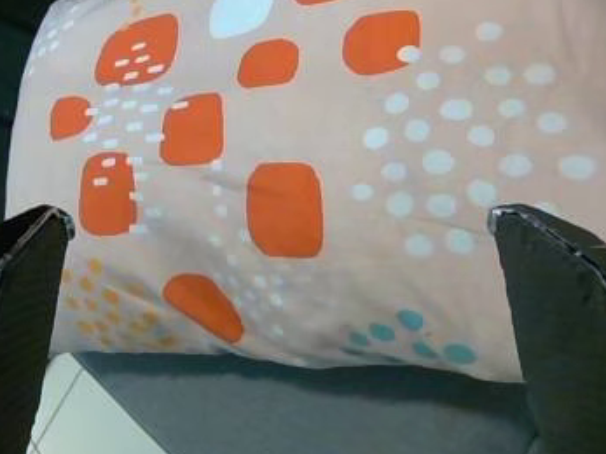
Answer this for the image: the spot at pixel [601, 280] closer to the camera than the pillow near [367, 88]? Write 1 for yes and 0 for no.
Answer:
1
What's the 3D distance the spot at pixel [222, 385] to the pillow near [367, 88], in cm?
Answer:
~33.4 cm.
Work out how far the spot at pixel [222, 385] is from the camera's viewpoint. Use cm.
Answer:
~66.9 cm.
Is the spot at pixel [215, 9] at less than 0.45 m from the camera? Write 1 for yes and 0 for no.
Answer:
0
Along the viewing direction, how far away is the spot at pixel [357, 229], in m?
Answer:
~0.448 m.
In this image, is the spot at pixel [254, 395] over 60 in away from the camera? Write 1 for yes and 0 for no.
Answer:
0
